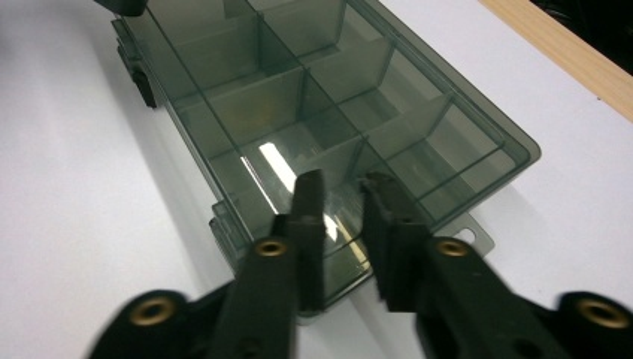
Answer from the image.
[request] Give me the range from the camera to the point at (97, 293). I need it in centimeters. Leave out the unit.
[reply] 13.7
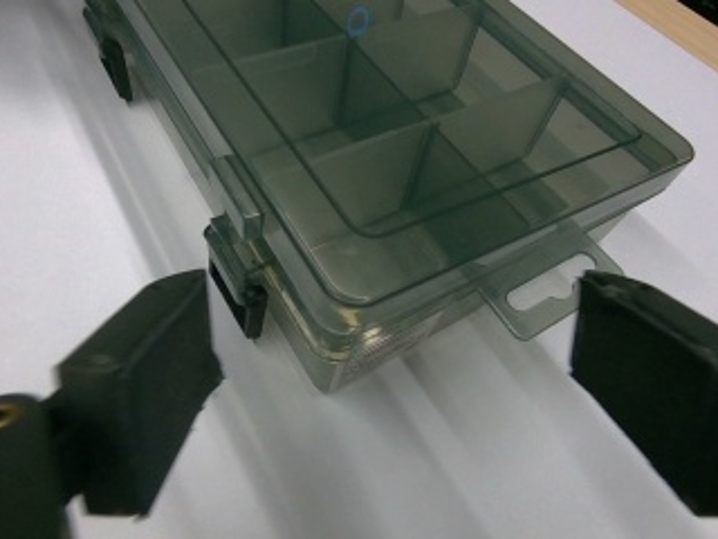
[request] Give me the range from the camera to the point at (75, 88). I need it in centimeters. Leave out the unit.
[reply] 19.5
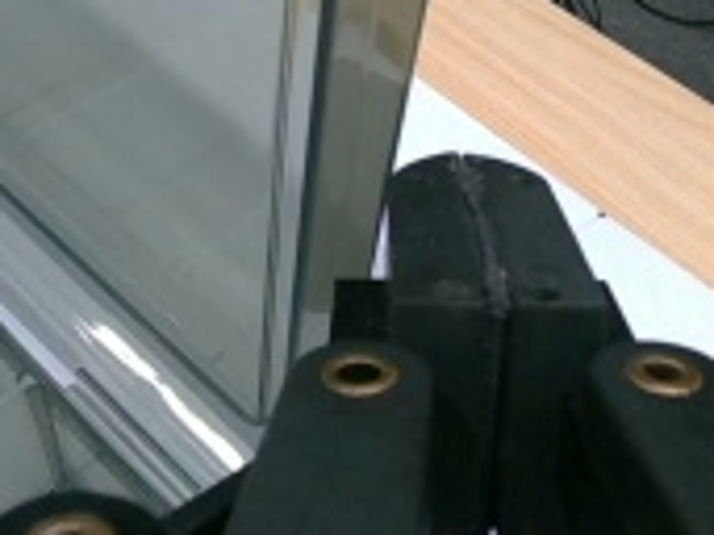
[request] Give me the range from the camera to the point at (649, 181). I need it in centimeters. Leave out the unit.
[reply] 29.6
